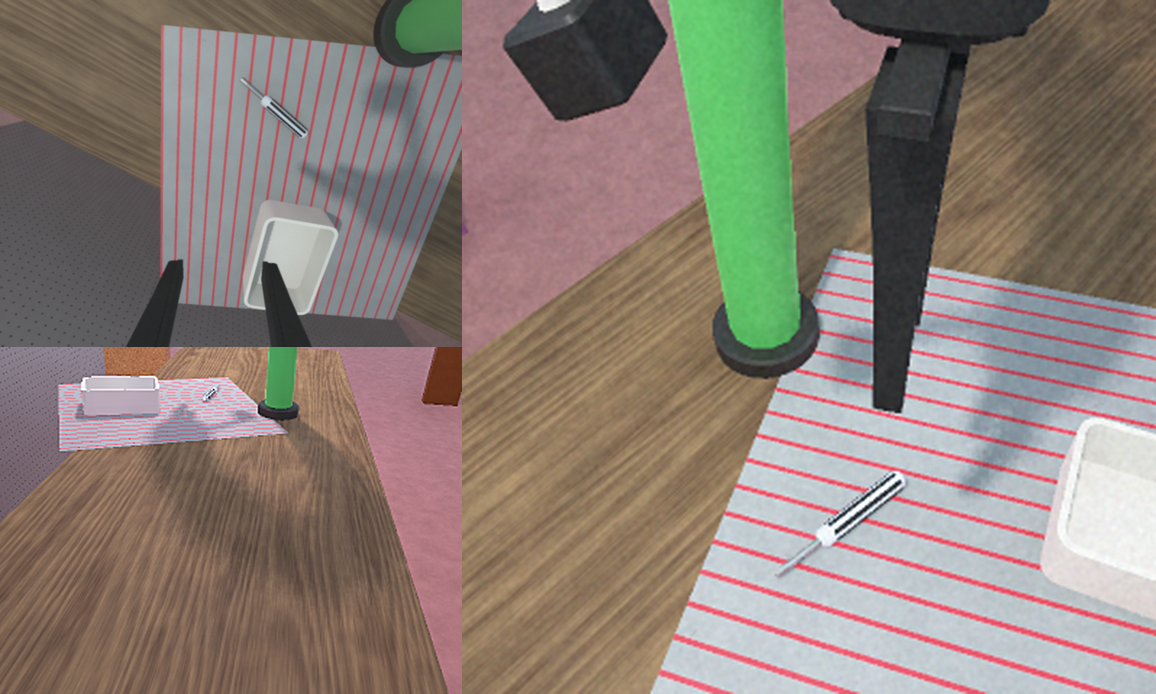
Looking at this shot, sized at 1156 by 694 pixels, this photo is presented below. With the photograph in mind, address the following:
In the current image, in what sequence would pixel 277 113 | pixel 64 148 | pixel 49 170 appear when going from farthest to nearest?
pixel 64 148, pixel 49 170, pixel 277 113

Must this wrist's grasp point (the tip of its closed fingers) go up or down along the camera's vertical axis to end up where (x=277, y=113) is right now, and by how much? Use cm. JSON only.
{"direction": "up", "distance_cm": 11.8}

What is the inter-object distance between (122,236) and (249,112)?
0.567m

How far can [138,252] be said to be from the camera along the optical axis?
0.738 metres

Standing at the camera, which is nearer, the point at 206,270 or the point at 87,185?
the point at 206,270

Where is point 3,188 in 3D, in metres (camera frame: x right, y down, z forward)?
(-0.565, 0.036, 0.685)

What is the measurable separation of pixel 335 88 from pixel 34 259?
64.9 cm

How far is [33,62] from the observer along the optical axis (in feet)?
1.143

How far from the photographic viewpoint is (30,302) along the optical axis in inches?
19.59

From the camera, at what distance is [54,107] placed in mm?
368

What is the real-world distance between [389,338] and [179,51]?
1.228 meters

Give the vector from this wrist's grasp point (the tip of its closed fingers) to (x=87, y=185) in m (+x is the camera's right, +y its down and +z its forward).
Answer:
(-0.448, -0.003, 0.748)

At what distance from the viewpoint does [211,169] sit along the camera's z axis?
0.396 meters

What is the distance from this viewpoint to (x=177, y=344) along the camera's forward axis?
0.577 m

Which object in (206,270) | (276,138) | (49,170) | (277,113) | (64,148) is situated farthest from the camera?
(64,148)

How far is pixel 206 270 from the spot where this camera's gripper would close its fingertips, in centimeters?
36.6

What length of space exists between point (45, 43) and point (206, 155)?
0.799 ft

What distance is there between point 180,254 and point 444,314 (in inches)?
18.93

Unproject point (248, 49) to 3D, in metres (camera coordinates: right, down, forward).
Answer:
(0.021, -0.153, 0.340)

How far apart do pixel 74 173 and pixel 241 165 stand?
0.709 meters

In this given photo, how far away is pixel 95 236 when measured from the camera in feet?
2.325

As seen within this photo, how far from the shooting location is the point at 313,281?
41.5 cm

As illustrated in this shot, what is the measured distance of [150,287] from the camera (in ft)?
2.175

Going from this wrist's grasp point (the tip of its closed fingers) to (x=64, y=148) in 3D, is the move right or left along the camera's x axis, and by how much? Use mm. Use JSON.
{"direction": "left", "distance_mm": 585}

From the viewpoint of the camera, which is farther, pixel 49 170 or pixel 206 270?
pixel 49 170

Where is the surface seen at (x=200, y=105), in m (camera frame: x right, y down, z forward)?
(-0.040, -0.091, 0.364)
